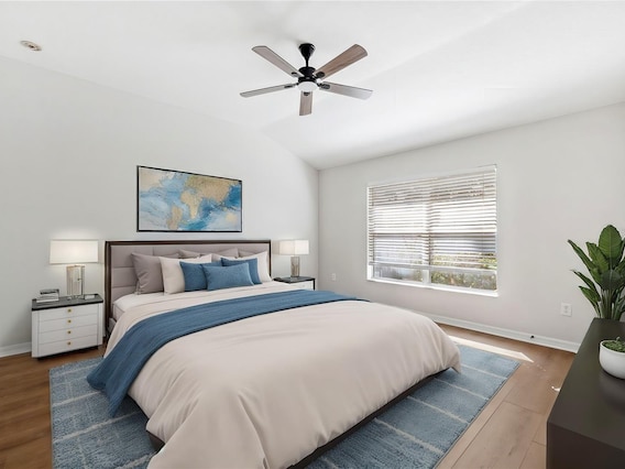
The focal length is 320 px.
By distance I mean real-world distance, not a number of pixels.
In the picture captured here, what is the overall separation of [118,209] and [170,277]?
3.37 feet

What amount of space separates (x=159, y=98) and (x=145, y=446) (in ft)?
11.7

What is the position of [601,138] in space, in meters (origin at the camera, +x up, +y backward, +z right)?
(0.92, -3.12, 2.76)

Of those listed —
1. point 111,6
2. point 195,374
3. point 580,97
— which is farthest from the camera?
point 580,97

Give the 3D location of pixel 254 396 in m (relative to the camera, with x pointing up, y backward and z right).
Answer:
(-0.74, -1.46, -0.26)

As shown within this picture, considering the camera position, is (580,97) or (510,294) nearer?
(580,97)

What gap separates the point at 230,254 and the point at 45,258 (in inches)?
74.6

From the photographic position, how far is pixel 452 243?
421 cm

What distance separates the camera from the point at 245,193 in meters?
4.73

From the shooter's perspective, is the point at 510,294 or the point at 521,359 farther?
the point at 510,294

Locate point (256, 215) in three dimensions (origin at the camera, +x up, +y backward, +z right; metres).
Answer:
(0.29, -4.87, -0.84)

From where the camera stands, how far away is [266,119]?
4.46m

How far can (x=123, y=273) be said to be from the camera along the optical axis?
11.7ft

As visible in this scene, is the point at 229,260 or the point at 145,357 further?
the point at 229,260

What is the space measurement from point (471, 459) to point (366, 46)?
303cm

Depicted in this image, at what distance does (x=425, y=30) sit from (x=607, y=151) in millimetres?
2137

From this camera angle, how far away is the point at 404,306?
4.69 metres

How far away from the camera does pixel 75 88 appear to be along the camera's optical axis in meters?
3.33

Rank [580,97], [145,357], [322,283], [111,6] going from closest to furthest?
[145,357] < [111,6] < [580,97] < [322,283]

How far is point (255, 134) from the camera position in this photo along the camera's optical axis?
4.87 m

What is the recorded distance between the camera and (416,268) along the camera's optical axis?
4607mm

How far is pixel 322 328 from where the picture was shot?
84.1 inches

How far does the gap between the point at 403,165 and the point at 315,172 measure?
171cm
